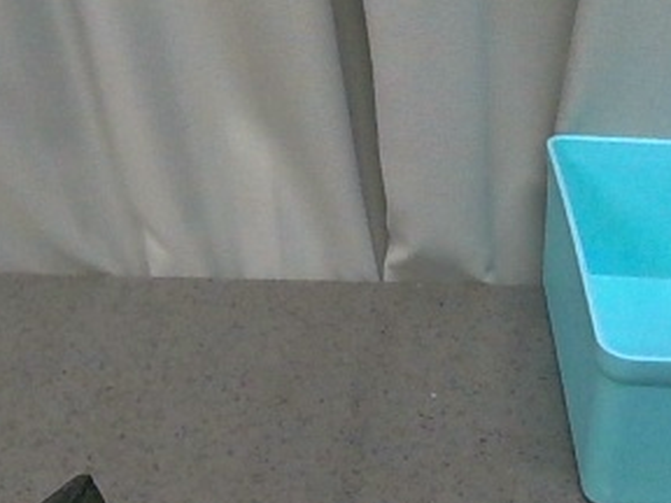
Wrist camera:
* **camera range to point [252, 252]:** 64.3 centimetres
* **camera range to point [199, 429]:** 51.1 centimetres
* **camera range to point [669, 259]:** 62.7 centimetres
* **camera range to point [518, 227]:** 62.7 centimetres
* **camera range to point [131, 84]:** 58.7 centimetres
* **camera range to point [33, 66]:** 59.0 centimetres
